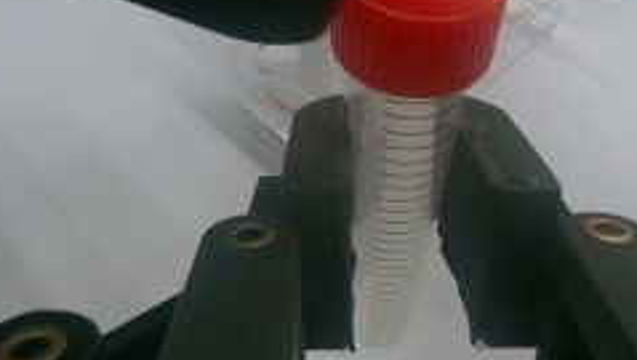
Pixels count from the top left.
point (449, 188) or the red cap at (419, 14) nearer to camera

red cap at (419, 14)

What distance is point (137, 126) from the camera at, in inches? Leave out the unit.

10.3

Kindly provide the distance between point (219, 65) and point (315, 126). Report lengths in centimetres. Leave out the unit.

21.7

